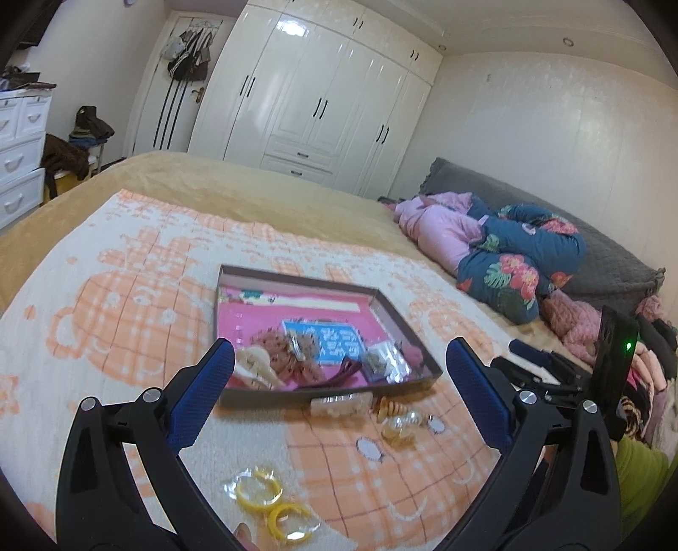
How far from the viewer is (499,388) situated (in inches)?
2.72

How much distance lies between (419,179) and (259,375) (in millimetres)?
2864

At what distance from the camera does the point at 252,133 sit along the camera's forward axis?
2.261 m

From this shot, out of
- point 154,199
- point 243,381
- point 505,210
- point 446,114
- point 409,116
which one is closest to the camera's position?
point 243,381

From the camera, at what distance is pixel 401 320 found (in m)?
0.448

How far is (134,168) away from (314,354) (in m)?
1.015

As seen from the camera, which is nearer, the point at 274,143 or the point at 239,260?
the point at 239,260

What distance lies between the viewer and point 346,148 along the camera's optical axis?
8.808 ft

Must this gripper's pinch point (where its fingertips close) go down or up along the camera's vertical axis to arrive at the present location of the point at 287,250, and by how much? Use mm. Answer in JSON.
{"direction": "up", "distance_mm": 80}

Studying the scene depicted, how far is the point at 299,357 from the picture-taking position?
288mm

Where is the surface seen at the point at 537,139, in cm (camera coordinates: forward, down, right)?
(144.0, -104.6, 159.6)

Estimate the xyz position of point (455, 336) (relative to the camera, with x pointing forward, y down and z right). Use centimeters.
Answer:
(52.6, 14.7, 25.9)

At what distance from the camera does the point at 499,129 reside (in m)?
1.775

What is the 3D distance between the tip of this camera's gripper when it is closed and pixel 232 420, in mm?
169

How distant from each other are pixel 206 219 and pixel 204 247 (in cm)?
15.1

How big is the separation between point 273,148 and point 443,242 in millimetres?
2120

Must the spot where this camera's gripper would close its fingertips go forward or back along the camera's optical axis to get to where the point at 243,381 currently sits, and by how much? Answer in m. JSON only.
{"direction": "forward", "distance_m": 0.093}

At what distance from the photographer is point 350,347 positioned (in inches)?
14.99

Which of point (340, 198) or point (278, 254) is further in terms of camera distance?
point (340, 198)

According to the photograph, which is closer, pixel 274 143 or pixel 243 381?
pixel 243 381

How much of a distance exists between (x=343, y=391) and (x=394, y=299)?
340 millimetres

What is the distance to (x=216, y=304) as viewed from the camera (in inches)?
11.82

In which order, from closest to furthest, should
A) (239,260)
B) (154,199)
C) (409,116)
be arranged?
(239,260)
(154,199)
(409,116)

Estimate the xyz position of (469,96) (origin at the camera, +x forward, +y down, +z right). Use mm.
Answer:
(2050, -1839, 1381)

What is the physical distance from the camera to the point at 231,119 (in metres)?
2.106

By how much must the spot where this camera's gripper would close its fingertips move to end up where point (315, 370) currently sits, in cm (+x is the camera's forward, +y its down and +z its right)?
(16.3, 8.4, -2.7)

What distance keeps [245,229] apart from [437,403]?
552 mm
